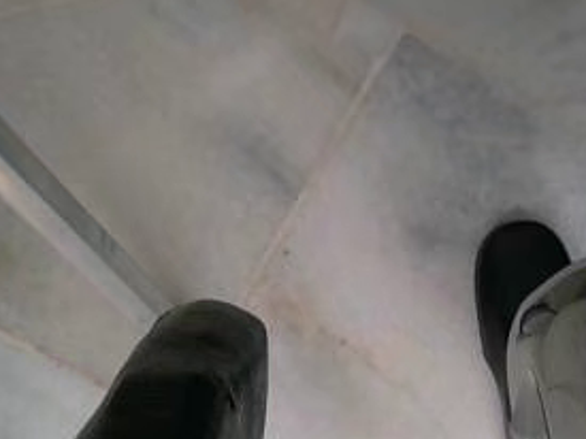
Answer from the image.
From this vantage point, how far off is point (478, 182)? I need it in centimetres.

roughly 60.3 centimetres

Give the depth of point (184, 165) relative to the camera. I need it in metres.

roughly 0.641 metres

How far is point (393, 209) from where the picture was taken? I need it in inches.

roughly 24.2 inches

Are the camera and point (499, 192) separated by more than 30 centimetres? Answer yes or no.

yes

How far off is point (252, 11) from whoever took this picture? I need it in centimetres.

roughly 62.9 centimetres

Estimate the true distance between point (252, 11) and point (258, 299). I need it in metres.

roughly 0.204 metres

